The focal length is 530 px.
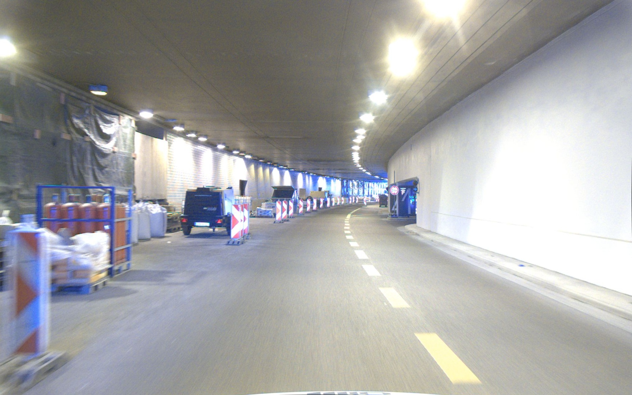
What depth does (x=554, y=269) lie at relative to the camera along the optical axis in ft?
33.9

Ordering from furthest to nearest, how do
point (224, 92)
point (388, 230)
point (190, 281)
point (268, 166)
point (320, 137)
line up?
point (268, 166) → point (320, 137) → point (388, 230) → point (224, 92) → point (190, 281)

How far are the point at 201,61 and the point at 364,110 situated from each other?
7974mm

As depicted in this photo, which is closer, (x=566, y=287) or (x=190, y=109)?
(x=566, y=287)

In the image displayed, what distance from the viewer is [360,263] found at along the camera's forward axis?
1223cm

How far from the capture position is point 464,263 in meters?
12.1

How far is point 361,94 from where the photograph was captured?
16.0 m

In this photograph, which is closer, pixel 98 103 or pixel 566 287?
pixel 566 287

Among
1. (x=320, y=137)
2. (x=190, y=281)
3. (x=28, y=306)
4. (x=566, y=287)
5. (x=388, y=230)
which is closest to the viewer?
(x=28, y=306)

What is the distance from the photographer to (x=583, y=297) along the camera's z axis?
801cm

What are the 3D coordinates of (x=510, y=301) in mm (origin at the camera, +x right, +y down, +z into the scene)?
(2795, 1508, 7844)

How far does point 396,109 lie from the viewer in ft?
62.0

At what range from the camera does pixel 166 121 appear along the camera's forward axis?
22.3m

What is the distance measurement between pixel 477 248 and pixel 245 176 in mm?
30250

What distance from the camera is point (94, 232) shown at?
32.4ft

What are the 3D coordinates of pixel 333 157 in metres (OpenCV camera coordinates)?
(1.04, -2.88, 43.46)

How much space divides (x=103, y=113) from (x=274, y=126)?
820 cm

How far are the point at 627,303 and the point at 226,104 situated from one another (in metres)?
14.0

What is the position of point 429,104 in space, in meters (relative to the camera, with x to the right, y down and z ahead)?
(3.60, -2.86, 17.77)

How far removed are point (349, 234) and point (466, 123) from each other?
6618 millimetres

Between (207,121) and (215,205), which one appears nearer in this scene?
(215,205)

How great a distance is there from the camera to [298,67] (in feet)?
42.2

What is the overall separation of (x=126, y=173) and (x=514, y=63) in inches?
549
